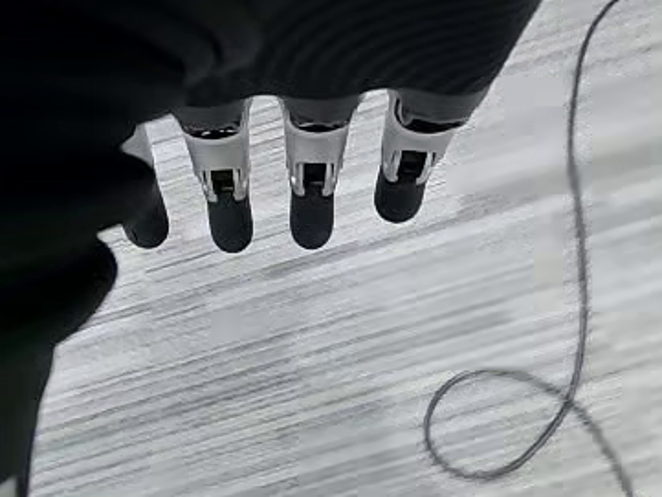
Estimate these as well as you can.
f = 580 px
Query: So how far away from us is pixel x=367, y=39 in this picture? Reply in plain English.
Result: It's 81 mm away.
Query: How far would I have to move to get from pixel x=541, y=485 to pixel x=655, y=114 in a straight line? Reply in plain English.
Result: Looks like 399 mm.
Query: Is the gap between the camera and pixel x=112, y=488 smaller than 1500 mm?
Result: yes
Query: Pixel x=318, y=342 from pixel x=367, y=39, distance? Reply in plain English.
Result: Around 559 mm, point to point.
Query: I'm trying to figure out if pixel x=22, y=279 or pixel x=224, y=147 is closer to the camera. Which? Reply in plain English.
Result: Going with pixel x=22, y=279.
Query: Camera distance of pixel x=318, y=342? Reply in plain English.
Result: About 625 mm.
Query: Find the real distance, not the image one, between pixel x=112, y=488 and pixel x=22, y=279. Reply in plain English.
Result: Roughly 640 mm.
